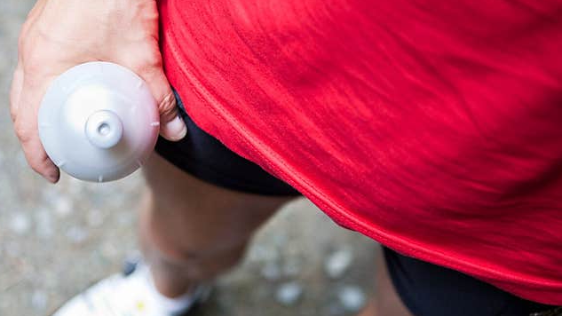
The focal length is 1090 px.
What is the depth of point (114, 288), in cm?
125.1
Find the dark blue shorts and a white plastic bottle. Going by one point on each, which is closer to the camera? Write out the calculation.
Dark blue shorts: at (411, 277), depth ~ 83.7 cm
White plastic bottle: at (98, 122), depth ~ 73.2 cm
Compare the depths: 73.2 < 83.7
Answer: white plastic bottle
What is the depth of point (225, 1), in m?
0.711
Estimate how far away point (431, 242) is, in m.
0.746
